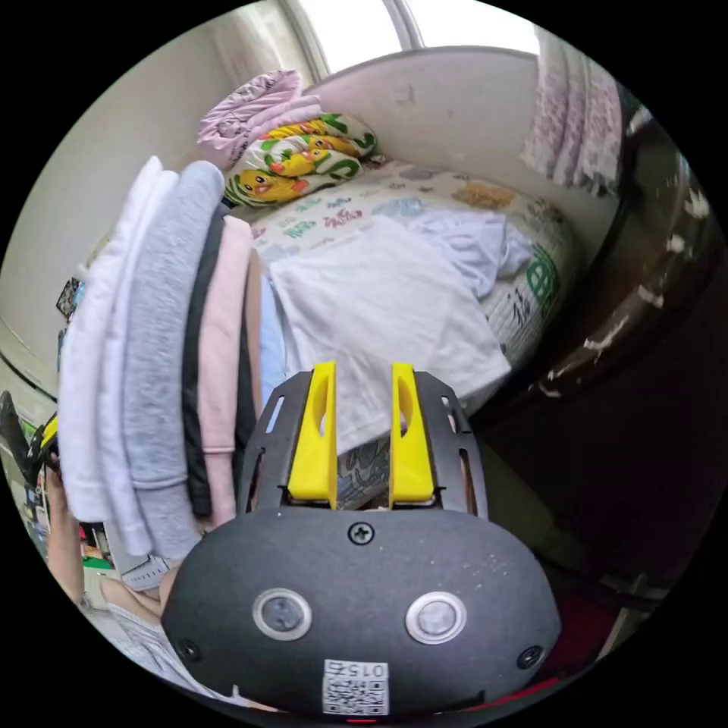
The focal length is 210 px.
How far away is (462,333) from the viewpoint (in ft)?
1.058

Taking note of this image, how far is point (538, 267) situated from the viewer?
1.381 ft

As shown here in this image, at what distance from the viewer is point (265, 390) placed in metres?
0.307

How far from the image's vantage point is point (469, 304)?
0.332 m

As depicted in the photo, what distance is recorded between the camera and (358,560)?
39 millimetres

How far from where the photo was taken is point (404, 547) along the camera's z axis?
1.61 inches

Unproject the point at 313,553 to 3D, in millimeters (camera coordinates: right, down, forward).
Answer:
(-13, 43, 40)

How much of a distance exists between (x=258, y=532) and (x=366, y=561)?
1.12 inches

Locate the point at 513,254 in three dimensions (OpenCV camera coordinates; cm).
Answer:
(34.9, -27.9, 39.2)

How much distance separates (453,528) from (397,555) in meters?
0.016

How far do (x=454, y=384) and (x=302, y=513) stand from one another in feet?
0.963

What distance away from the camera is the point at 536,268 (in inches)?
16.54

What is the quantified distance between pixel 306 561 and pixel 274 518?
0.57 inches

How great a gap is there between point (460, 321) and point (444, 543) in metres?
0.340

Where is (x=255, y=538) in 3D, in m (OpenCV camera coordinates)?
(-0.029, 0.043, 0.041)

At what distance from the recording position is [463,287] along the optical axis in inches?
13.26

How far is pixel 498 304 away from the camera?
1.312 feet
